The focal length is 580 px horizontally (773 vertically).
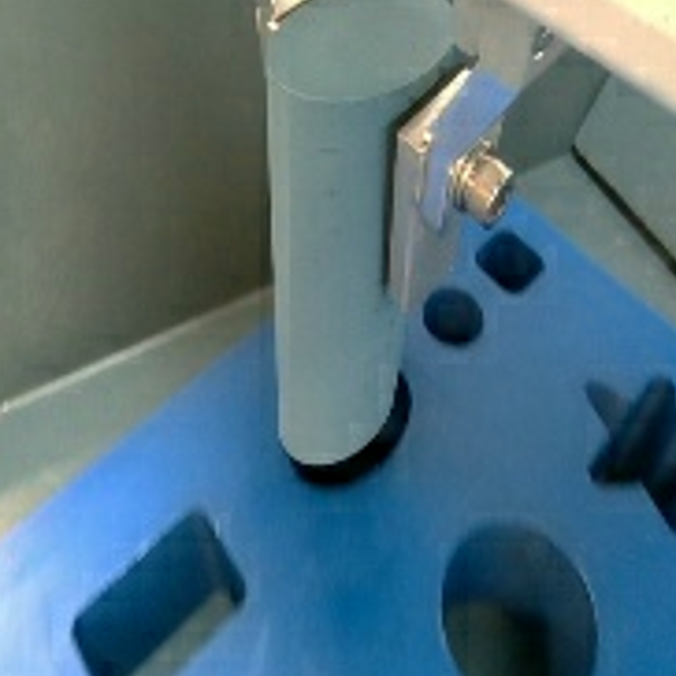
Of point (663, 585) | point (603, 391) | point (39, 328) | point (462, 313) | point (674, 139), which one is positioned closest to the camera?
point (663, 585)

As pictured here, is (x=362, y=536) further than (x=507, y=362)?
No

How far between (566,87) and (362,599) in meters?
0.250

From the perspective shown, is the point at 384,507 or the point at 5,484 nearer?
the point at 384,507

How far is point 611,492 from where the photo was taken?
0.579 ft

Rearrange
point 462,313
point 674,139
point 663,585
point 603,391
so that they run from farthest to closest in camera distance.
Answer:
point 674,139, point 462,313, point 603,391, point 663,585

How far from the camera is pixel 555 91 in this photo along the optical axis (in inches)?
12.28

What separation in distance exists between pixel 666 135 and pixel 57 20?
11.26 inches

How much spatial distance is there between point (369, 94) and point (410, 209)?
0.019 metres

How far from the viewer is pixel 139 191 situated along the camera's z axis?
0.241 m

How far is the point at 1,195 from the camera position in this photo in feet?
0.717

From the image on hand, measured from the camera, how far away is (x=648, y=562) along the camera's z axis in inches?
6.52

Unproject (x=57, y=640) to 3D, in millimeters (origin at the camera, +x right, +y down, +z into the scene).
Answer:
(-75, 61, 155)

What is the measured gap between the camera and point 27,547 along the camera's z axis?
0.549 ft

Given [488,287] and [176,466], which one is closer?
[176,466]

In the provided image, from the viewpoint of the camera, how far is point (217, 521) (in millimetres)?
172

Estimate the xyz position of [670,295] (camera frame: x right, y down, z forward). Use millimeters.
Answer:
(164, -16, 283)

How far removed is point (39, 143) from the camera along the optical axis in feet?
0.713

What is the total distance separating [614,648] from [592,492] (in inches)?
1.39

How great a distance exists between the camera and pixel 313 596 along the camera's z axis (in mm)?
161

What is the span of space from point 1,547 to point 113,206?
112mm

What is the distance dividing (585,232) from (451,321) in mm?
125

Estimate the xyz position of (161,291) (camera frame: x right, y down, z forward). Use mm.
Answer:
(-80, -16, 262)
